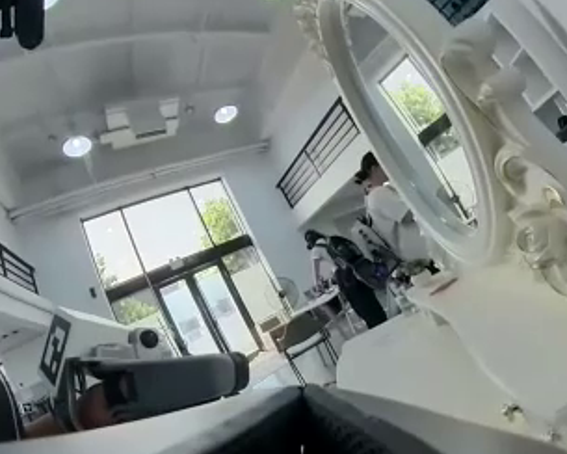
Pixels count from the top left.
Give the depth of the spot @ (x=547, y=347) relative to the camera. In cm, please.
Depth: 20 cm.

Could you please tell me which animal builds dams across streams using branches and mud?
Beavers build dams across streams using branches and mud.

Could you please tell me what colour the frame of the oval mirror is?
White or cream

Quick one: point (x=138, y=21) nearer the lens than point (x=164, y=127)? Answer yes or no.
yes

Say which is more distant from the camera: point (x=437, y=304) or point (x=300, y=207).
It's point (x=300, y=207).

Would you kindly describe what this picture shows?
A tilted view of a bright, high-ceilinged room with an ornate oval mirror on the right, people standing near a table, and tall windows with glass doors at the back.

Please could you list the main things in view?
Oval mirror, people, table, chair, fan, windows, glass doors, ceiling lights, railings, gripper

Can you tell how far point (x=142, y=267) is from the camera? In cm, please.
That's 535 cm.

